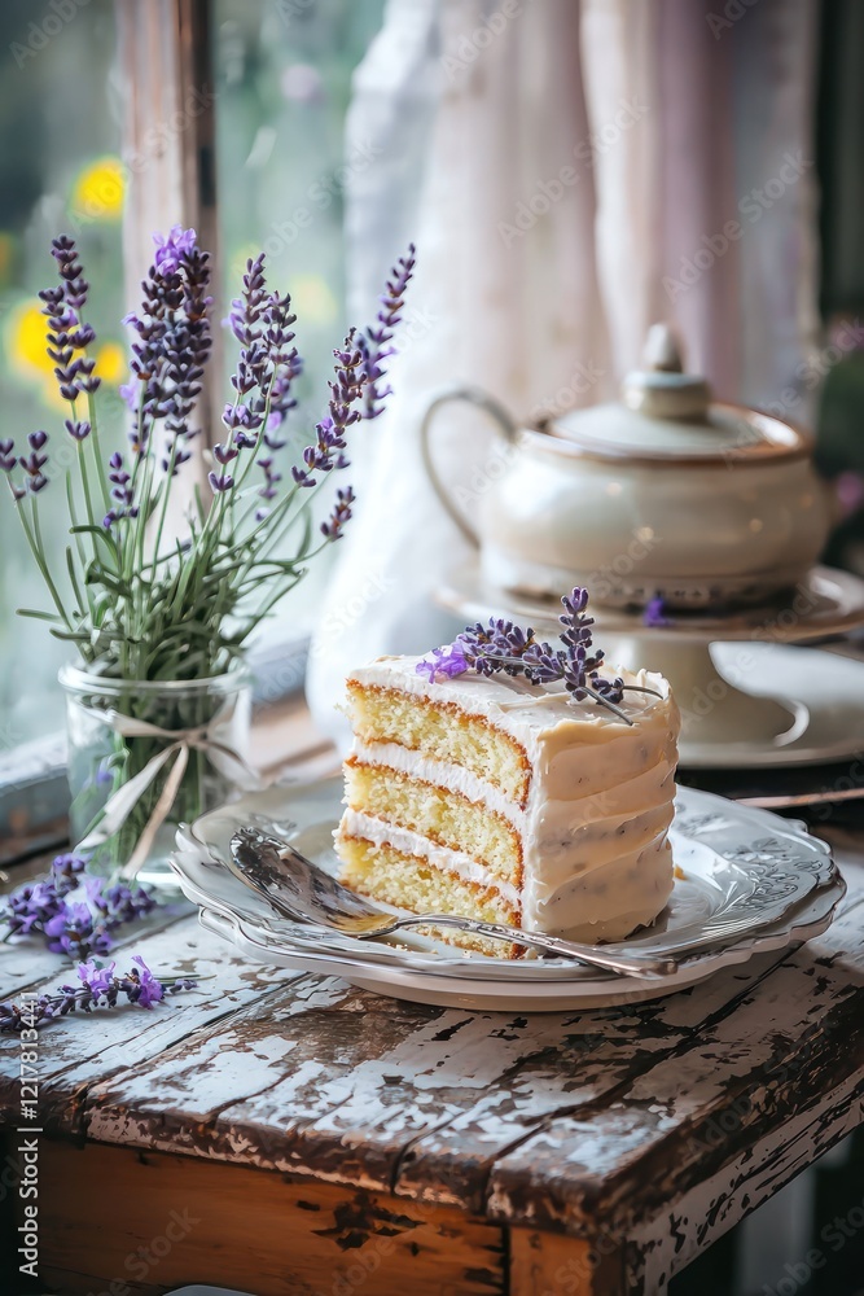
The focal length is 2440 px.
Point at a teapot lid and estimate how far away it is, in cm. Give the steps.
Position in the image: (674, 417)
Edge pixels: (549, 420), (808, 438)
Size in the image = √((808 − 549)² + (438 − 420)²) = 260 px
Actual size ≈ 11.4 cm
Distance = focal length × actual size ÷ size in the image = 2440 × 11.4 ÷ 260 = 107.0 cm
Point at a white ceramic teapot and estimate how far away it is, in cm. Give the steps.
Position in the image: (648, 495)
Edge pixels: (438, 491), (827, 499)
Size in the image = √((827 − 438)² + (499 − 491)²) = 389 px
Actual size ≈ 16.8 cm
Distance = focal length × actual size ÷ size in the image = 2440 × 16.8 ÷ 389 = 105.4 cm
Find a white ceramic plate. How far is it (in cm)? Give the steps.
Position in the image: (698, 919)
Edge pixels: (185, 893), (833, 909)
Size in the image = √((833 − 185)² + (909 − 893)²) = 648 px
Actual size ≈ 21.8 cm
Distance = focal length × actual size ÷ size in the image = 2440 × 21.8 ÷ 648 = 82.1 cm
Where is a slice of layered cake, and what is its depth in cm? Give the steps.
Position in the image: (512, 786)
Edge pixels: (351, 752), (670, 822)
Size in the image = √((670 − 351)² + (822 − 752)²) = 327 px
Actual size ≈ 11.1 cm
Distance = focal length × actual size ÷ size in the image = 2440 × 11.1 ÷ 327 = 82.8 cm
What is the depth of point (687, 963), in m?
0.781
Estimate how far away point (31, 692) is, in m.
1.138
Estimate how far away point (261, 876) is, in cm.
84.8
